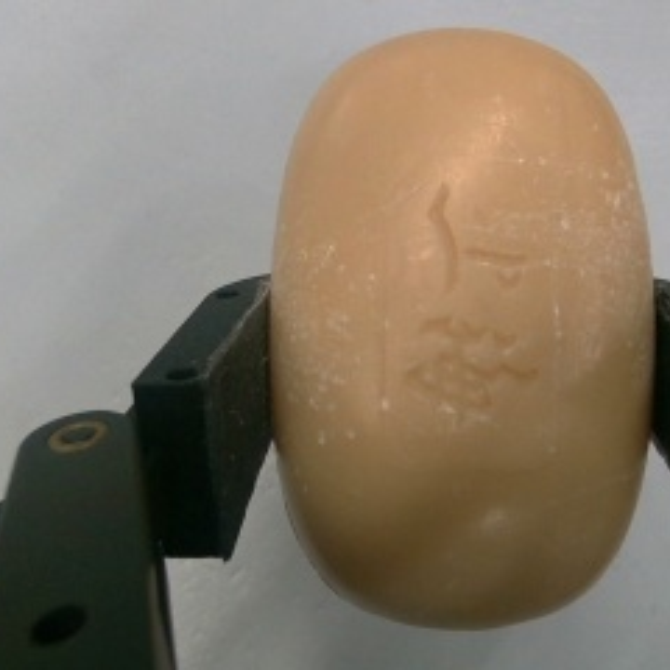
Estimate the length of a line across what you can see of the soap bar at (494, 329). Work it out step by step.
True span: about 5.8 cm
Opposite edges: (272, 329), (651, 329)
Apparent span = 651 - 272 = 379 px
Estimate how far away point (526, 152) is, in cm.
8.5
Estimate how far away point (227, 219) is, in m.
0.164
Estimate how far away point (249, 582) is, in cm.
14.9
